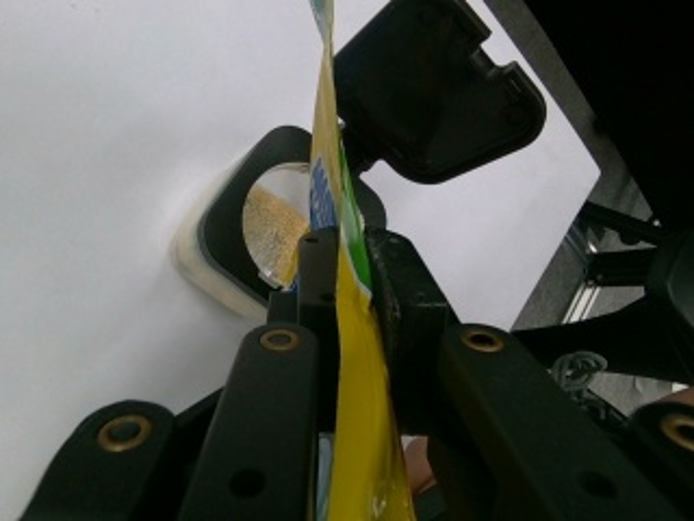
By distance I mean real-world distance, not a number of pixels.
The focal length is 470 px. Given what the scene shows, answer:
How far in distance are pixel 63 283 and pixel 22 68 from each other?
11.1 cm

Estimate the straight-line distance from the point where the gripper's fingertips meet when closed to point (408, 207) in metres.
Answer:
0.238

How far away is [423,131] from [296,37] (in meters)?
0.154

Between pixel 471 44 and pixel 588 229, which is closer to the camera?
pixel 471 44

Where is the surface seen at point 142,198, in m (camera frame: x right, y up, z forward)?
(-0.113, 0.034, 0.248)

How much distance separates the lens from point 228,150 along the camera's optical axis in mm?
276

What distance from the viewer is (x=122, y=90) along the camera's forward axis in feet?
0.810

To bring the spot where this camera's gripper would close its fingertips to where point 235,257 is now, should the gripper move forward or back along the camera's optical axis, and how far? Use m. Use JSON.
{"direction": "forward", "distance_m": 0.079}

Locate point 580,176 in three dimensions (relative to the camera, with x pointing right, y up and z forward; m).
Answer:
(0.208, 0.075, 0.443)

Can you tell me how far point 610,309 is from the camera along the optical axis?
1574 mm

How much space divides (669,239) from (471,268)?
161mm

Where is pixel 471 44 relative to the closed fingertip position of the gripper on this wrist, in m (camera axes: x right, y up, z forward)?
(0.042, 0.075, 0.050)

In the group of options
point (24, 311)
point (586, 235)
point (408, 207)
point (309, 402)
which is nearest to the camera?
point (309, 402)

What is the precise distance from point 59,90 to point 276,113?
12.2 centimetres

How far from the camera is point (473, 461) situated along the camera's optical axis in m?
0.070

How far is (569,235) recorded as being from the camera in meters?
1.522

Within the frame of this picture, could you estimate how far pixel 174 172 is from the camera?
0.849 ft

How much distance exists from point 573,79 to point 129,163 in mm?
1518

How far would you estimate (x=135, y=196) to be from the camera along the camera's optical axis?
24.7 centimetres

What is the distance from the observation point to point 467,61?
0.168 metres

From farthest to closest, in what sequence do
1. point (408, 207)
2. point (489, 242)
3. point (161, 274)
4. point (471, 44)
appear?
point (489, 242) → point (408, 207) → point (161, 274) → point (471, 44)

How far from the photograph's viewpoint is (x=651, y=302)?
382 mm

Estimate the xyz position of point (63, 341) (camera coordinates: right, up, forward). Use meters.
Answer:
(-0.143, -0.041, 0.224)

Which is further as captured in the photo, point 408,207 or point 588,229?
point 588,229

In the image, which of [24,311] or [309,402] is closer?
[309,402]

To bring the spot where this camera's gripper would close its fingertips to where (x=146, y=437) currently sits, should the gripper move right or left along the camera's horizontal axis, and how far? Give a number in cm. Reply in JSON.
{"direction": "left", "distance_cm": 2.5}

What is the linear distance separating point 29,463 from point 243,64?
0.813 ft
